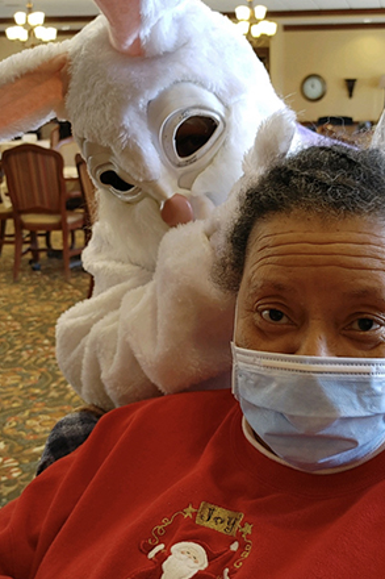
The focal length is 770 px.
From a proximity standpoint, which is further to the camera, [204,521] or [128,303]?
[128,303]

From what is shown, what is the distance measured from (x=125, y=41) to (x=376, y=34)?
17.6 meters

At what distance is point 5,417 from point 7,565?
113 inches

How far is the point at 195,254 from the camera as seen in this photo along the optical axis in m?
1.27

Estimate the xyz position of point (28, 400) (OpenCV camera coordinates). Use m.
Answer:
(-0.87, 0.59, 4.15)

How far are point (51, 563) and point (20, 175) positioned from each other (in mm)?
5813

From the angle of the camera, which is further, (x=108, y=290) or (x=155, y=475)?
(x=108, y=290)

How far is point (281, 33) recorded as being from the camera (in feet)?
58.3

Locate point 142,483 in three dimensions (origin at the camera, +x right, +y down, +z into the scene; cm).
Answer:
(-8, 30, 117)

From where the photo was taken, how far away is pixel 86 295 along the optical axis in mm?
6263

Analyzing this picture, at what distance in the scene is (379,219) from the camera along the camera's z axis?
102cm

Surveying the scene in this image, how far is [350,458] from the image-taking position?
101 cm

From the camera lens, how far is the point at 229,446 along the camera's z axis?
3.79 ft

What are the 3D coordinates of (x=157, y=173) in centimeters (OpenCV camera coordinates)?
(-6, -21, 141)

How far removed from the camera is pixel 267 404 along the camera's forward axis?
1.00 metres

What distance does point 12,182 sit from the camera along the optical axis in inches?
263

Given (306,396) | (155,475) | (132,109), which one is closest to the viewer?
(306,396)

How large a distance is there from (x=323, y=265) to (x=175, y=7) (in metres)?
0.67

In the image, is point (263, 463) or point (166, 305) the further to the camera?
point (166, 305)

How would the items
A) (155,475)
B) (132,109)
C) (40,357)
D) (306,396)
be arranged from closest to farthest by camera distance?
(306,396)
(155,475)
(132,109)
(40,357)

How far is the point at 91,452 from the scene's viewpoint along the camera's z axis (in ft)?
4.07

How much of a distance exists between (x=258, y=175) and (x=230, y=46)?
42 centimetres

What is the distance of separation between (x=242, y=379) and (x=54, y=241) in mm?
8526
